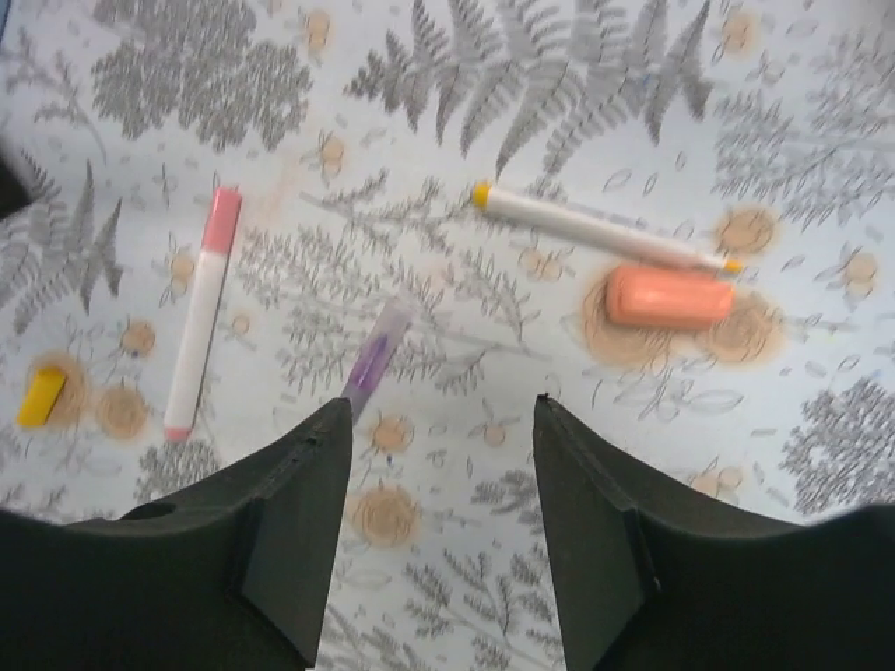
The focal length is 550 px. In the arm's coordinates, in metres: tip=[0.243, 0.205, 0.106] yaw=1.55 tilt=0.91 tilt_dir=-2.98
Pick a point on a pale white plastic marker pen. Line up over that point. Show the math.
Pale white plastic marker pen: at (225, 206)
Going straight down, the gripper lands at: (494, 388)
Error right in the image ~ -0.127 m
Error up in the image ~ 0.084 m
Image right, in the arm's axes = (cos(yaw), sin(yaw)) = (cos(1.55), sin(1.55)) = (0.021, 1.000)
Image up, in the arm's axes = (-sin(yaw), cos(yaw)) = (-1.000, 0.021)
Move = error right * image right + error up * image up = -0.127 * (0.021, 1.000) + 0.084 * (-1.000, 0.021) = (-0.087, -0.125) m
Target = tip + move = (0.243, 0.205) + (-0.087, -0.125) = (0.156, 0.080) m
Length of the move = sqrt((-0.087)**2 + (-0.125)**2) = 0.152 m
Lined up before moving (within 0.02 m)? 0.152 >= 0.02, so no
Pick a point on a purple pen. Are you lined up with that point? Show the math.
Purple pen: at (389, 329)
Going straight down, the gripper lands at: (494, 388)
Error right in the image ~ -0.048 m
Error up in the image ~ 0.026 m
Image right, in the arm's axes = (cos(yaw), sin(yaw)) = (cos(1.55), sin(1.55)) = (0.021, 1.000)
Image up, in the arm's axes = (-sin(yaw), cos(yaw)) = (-1.000, 0.021)
Move = error right * image right + error up * image up = -0.048 * (0.021, 1.000) + 0.026 * (-1.000, 0.021) = (-0.027, -0.047) m
Target = tip + move = (0.243, 0.205) + (-0.027, -0.047) = (0.216, 0.158) m
Length of the move = sqrt((-0.027)**2 + (-0.047)**2) = 0.054 m
Lined up (within 0.02 m)? 0.054 >= 0.02, so no
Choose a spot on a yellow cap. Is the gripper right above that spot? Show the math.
Yellow cap: at (48, 383)
Going straight down, the gripper lands at: (494, 388)
Error right in the image ~ -0.227 m
Error up in the image ~ -0.001 m
Image right, in the arm's axes = (cos(yaw), sin(yaw)) = (cos(1.55), sin(1.55)) = (0.021, 1.000)
Image up, in the arm's axes = (-sin(yaw), cos(yaw)) = (-1.000, 0.021)
Move = error right * image right + error up * image up = -0.227 * (0.021, 1.000) + (-0.001) * (-1.000, 0.021) = (-0.004, -0.227) m
Target = tip + move = (0.243, 0.205) + (-0.004, -0.227) = (0.239, -0.022) m
Length of the move = sqrt((-0.004)**2 + (-0.227)**2) = 0.227 m
Lined up (within 0.02 m)? 0.227 >= 0.02, so no
